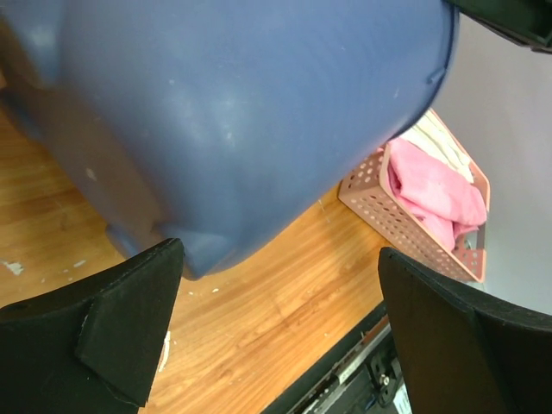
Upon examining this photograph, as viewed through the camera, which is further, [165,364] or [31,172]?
[165,364]

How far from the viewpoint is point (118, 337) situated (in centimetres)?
9.2

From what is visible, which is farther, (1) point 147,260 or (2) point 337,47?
(2) point 337,47

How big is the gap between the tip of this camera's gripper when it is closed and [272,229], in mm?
53

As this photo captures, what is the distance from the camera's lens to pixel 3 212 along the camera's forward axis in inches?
9.73

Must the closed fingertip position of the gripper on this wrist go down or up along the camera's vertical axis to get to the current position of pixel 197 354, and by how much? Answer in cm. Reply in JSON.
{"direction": "down", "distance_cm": 11.8}

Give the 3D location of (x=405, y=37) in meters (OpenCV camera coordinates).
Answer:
(0.084, -0.117, 0.225)

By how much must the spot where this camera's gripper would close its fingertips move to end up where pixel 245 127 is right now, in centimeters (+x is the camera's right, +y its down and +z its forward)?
(-1.6, -5.8, 1.0)

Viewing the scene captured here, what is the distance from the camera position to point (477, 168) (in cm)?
60.1

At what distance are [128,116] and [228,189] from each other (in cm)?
5.4

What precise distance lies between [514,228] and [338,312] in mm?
436

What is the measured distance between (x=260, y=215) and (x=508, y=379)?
136 millimetres

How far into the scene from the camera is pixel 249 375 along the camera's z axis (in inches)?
13.67

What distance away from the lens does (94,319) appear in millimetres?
80

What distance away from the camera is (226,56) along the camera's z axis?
5.87 inches

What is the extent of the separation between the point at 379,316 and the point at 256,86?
0.432 meters

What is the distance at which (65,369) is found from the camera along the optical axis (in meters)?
0.070

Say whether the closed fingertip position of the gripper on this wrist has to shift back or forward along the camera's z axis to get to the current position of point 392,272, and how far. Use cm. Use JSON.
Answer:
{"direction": "back", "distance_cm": 2.0}

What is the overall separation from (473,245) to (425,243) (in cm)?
14.9

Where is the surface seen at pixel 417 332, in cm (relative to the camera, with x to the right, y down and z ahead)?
(4.3, 3.9, 10.6)

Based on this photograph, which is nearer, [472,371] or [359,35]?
[472,371]

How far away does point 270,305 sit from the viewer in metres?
0.379

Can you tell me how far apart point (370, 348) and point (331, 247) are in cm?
15.3

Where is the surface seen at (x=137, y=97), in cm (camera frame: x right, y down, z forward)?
(-5.9, -4.6, 13.7)

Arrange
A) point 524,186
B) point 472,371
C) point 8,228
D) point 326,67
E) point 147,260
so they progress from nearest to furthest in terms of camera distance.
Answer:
point 472,371
point 147,260
point 326,67
point 8,228
point 524,186

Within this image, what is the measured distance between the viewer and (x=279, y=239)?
1.326ft

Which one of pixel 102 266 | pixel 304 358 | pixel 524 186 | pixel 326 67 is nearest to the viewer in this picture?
pixel 326 67
